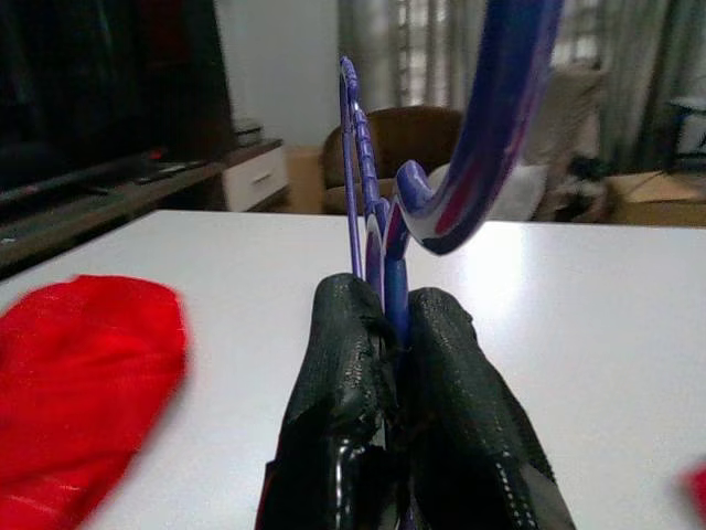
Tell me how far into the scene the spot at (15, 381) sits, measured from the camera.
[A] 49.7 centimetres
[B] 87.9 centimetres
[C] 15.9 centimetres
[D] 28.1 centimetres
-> [D] 28.1 centimetres
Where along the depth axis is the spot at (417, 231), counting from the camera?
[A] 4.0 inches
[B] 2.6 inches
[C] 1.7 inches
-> [B] 2.6 inches
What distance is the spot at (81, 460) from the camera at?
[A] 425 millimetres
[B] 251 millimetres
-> [B] 251 millimetres
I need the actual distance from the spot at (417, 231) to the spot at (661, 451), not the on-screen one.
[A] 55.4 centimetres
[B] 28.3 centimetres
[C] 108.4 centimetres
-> [B] 28.3 centimetres
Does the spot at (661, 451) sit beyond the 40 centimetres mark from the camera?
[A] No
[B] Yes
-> [A] No
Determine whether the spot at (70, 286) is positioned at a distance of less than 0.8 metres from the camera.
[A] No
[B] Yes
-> [B] Yes
